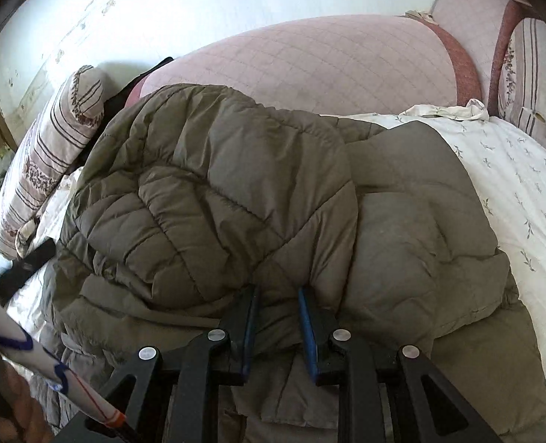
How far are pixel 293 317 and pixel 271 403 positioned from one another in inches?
1.82

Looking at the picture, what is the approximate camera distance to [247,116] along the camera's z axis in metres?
0.141

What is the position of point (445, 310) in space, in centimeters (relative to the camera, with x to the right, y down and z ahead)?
(9.4, 4.7, 9.1)

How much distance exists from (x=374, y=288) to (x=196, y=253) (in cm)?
8.7

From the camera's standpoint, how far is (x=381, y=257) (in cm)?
10.0

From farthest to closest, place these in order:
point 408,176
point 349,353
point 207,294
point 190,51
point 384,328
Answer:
point 190,51 → point 408,176 → point 207,294 → point 384,328 → point 349,353

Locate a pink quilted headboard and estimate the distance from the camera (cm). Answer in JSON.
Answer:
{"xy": [317, 62], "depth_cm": 30.9}

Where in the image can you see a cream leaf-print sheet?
[521, 184]

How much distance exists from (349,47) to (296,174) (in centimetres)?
34.0

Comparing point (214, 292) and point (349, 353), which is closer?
point (349, 353)

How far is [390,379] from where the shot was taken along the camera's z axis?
0.190 feet

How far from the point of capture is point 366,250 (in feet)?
0.349

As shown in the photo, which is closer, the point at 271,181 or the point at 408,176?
the point at 271,181

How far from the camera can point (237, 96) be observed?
0.539 ft

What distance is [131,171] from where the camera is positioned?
0.491ft

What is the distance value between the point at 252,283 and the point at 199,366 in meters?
0.056

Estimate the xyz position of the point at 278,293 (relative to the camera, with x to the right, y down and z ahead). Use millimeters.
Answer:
(3, 36, 111)

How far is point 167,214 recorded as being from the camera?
11.5cm

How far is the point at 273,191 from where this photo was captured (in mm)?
118
